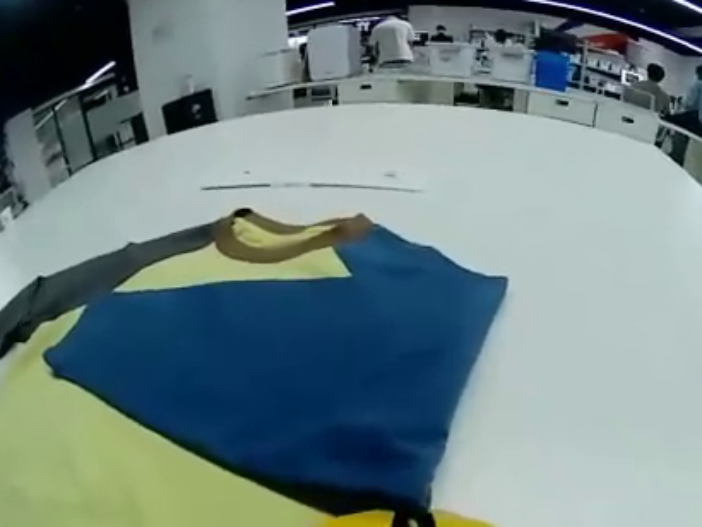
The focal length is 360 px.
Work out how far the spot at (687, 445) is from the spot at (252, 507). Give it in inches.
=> 7.5 in.
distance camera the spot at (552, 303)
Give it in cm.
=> 18.7 cm.
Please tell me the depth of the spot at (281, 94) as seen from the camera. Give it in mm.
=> 2784 mm.
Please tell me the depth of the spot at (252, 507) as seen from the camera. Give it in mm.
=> 106 mm.
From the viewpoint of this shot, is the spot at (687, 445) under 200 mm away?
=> Yes.
